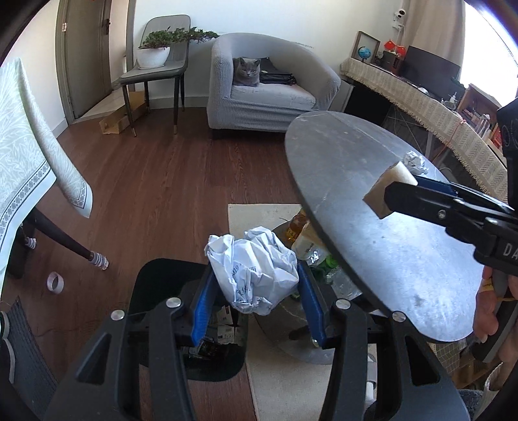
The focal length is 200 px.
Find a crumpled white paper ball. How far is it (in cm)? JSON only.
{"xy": [254, 269], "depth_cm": 9.8}
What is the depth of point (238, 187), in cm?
91.5
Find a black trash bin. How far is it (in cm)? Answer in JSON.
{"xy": [194, 353], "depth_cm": 43.8}
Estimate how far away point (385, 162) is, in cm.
27.0
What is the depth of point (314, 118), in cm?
31.5
